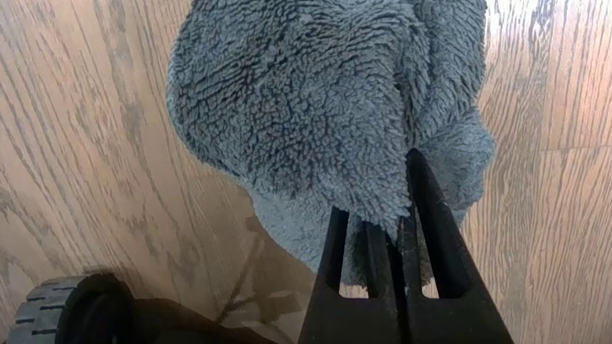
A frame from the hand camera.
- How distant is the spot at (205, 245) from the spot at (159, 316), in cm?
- 11.5 centimeters.
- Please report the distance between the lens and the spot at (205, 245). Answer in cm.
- 51.7 centimeters.
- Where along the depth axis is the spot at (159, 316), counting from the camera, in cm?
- 55.1 centimeters.
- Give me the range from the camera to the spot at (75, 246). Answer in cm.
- 53.0 centimeters.
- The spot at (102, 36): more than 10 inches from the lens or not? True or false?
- True.
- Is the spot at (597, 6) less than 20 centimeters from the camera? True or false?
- False.
